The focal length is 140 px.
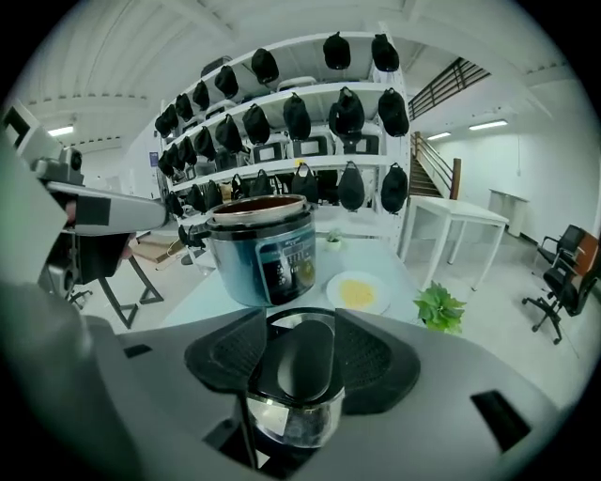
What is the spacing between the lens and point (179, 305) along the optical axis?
292 millimetres

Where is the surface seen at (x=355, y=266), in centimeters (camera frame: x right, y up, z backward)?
(17.6, -8.2, -41.6)

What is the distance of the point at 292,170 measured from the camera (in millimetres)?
876

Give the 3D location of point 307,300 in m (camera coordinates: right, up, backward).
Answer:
(0.022, -0.142, -0.317)

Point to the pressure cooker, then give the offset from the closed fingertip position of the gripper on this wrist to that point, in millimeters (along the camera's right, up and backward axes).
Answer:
[265,253], offset (-45, 32, -113)

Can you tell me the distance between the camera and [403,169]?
23.75 inches

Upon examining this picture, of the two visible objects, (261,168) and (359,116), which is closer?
(359,116)

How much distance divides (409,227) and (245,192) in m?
1.528

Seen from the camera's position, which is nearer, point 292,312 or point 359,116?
point 292,312

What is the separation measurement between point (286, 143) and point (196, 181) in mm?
800

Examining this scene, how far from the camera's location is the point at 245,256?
0.723ft

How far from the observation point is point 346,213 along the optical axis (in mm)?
1096

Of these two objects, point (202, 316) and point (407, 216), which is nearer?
point (202, 316)

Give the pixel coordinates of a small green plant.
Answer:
(439,305)

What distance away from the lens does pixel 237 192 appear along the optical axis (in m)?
0.944

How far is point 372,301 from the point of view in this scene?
28.5 centimetres

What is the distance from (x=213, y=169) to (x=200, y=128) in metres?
0.457

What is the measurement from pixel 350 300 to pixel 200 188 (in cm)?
132.4

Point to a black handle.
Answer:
(303,362)

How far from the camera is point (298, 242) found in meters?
0.239
